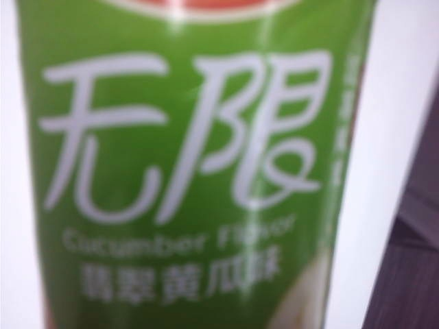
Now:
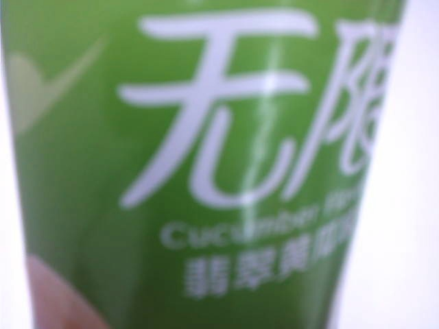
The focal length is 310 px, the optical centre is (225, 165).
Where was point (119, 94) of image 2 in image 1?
moved
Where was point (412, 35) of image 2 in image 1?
out of view
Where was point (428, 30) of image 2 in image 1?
out of view
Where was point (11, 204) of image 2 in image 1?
out of view
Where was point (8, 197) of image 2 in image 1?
out of view
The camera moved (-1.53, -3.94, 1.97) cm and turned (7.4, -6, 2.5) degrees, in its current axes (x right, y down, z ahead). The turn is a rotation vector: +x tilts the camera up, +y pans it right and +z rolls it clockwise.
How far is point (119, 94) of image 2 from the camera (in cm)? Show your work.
In image 1: it moved, so can't triangulate
Depth ≈ 6.2 cm
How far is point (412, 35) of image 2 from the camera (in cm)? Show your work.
In image 1: out of view, so can't triangulate
Depth ≈ 21.8 cm
